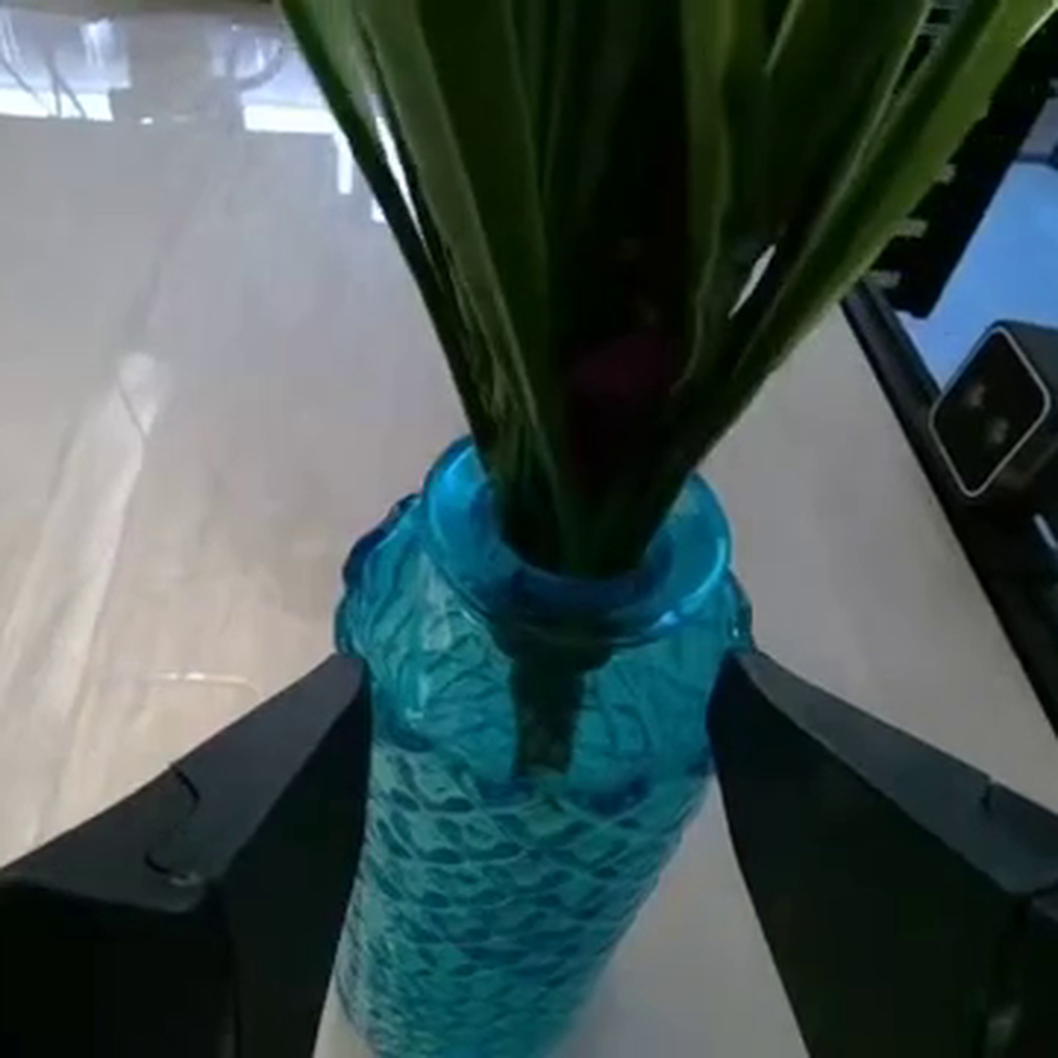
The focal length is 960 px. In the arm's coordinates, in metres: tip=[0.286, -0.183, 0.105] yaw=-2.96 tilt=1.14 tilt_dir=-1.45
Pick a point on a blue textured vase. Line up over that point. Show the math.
Blue textured vase: pixel (530, 809)
Where the gripper would land: (519, 705)
Gap right in the image ~ 0.003 m
Gap up in the image ~ -0.008 m
Image right, in the arm's axes = (cos(yaw), sin(yaw)) = (cos(-2.96), sin(-2.96)) = (-0.984, -0.181)
Image up, in the arm's axes = (-sin(yaw), cos(yaw)) = (0.181, -0.984)
Move = gap right * image right + gap up * image up = 0.003 * (-0.984, -0.181) + (-0.008) * (0.181, -0.984) = (-0.004, 0.007) m
Target = tip + move = (0.286, -0.183) + (-0.004, 0.007) = (0.282, -0.176) m
Distance to move = sqrt((-0.004)**2 + 0.007**2) = 0.008 m
Lined up to begin with (within 0.02 m)? 0.008 < 0.02, so yes
